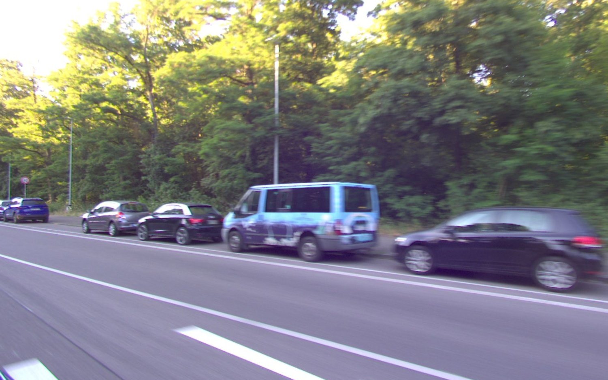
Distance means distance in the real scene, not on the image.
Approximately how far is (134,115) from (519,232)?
30.1m

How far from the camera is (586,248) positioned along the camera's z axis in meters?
6.54

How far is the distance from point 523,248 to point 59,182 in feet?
168

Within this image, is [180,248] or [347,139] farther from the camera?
[347,139]

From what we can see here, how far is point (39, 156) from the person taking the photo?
49.7 meters

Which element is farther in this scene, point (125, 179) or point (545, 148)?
point (125, 179)

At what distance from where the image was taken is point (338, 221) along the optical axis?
31.8 ft

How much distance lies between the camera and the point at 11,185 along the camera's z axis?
5700 centimetres

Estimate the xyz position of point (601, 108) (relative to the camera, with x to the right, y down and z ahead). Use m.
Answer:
(11.72, -3.12, 15.16)

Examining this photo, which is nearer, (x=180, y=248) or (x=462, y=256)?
(x=462, y=256)

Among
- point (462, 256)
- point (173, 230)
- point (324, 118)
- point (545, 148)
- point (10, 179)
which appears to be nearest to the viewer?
point (462, 256)

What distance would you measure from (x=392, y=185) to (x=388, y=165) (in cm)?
409

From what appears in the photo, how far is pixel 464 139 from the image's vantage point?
50.1 ft

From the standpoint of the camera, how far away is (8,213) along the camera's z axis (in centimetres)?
2803

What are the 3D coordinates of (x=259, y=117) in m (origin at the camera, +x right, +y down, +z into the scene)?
(-2.13, -3.49, 20.10)

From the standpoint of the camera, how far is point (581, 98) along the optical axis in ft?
46.4

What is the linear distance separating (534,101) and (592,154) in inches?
206

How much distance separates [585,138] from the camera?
42.0 feet

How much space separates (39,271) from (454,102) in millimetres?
13004

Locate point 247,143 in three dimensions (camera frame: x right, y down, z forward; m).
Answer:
(-2.94, -2.39, 21.53)

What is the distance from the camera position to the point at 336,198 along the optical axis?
31.9 feet

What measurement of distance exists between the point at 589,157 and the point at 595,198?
3.51 m

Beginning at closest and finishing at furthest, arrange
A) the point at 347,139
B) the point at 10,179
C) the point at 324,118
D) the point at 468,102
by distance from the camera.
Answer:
the point at 468,102
the point at 347,139
the point at 324,118
the point at 10,179
